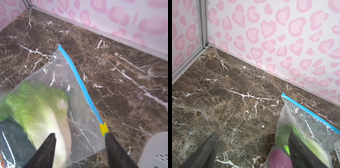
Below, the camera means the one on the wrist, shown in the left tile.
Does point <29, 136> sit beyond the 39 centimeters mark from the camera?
No
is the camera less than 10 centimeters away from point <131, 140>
No
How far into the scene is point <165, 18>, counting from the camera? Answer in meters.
Approximately 0.253 meters.
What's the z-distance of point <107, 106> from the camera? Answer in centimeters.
25.8 centimeters from the camera.
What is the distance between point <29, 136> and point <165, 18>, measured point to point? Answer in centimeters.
I get 40.4 centimeters.
